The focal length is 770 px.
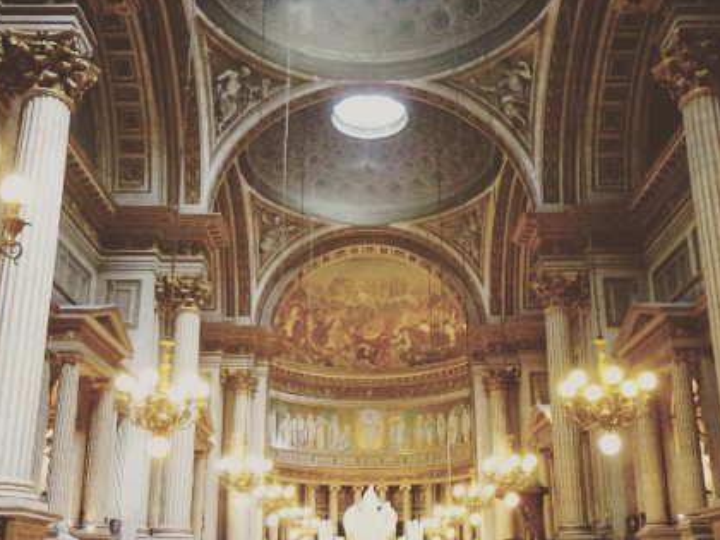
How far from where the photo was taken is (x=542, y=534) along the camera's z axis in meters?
20.3

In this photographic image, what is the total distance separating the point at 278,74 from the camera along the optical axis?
2426 centimetres

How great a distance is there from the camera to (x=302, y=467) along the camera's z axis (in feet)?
117

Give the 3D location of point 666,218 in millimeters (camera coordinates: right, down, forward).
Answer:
(7414, -1235, 18686)

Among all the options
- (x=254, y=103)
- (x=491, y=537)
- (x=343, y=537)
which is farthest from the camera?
(x=343, y=537)

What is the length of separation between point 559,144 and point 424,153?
1001cm

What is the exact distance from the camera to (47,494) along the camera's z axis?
53.4 ft

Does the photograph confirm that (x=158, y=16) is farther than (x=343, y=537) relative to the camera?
No

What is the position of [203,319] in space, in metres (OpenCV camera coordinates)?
(-6.02, 1.93, 29.63)

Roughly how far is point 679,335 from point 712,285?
17.0 feet

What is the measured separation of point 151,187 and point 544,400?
16.0m

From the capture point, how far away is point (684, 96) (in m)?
12.6

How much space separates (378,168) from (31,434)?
2354 cm

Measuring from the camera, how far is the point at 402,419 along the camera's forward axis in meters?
38.0

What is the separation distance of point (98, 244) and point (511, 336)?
16.1 m

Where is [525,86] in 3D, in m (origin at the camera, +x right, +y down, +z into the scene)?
(4.97, -5.49, 23.51)

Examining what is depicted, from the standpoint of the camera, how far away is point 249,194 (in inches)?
1175

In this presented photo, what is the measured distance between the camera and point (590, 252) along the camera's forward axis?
68.5 ft

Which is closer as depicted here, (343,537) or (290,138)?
(290,138)

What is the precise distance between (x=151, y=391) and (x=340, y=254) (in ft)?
65.0

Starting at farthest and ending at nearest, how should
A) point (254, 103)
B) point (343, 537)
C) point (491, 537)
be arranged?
point (343, 537) → point (491, 537) → point (254, 103)

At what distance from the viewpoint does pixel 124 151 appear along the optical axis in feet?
67.2

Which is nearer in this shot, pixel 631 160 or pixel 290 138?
pixel 631 160
